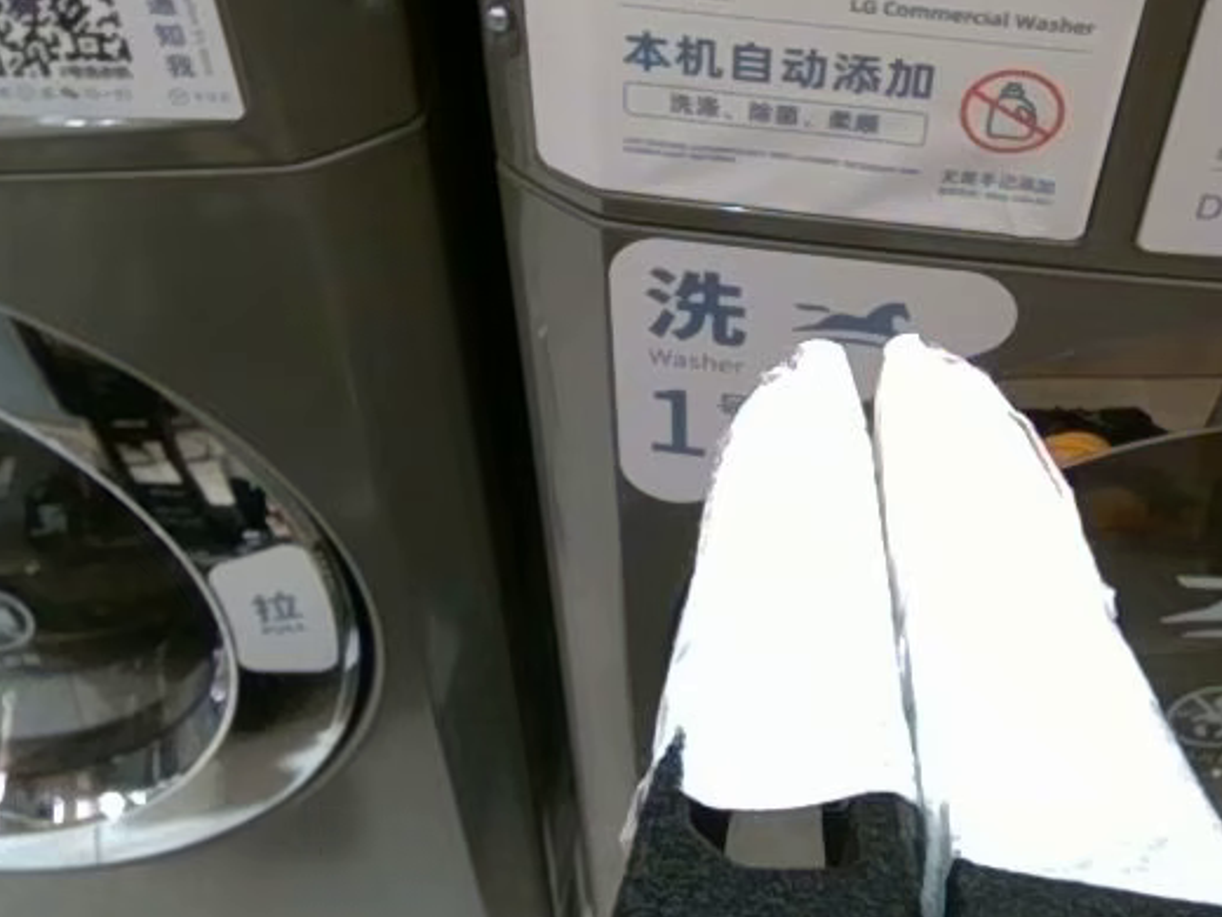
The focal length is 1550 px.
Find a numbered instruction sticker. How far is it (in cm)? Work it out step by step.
Position in the image: (865, 85)
Endpoints: (532, 41), (1113, 111)
Size in pixels = sqrt((1113 - 532)^2 + (111 - 41)^2) = 585 px
True size: about 18.7 cm
Distance from the camera = focal length * true size / size in pixels = 1550 * 18.7 / 585 = 49.5 cm
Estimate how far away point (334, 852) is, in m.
0.990
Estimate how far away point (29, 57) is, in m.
0.524
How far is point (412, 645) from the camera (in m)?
0.818
